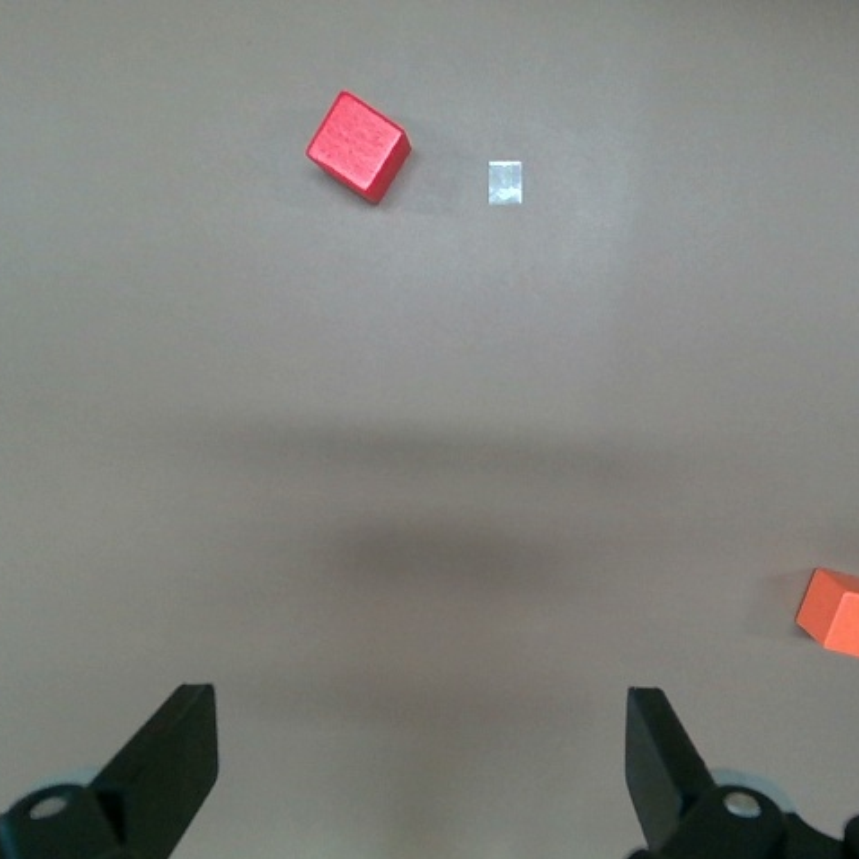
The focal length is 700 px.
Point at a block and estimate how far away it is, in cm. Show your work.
Pixel: (360, 144)
Endpoints: (322, 122), (397, 171)
Apparent size = sqrt((397 - 322)^2 + (171 - 122)^2) = 90 px
Real size: about 5.8 cm
Distance from the camera = focal length * real size / apparent size = 700 * 5.8 / 90 = 45.1 cm
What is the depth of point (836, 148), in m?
0.500
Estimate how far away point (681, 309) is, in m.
0.524
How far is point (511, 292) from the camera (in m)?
0.521
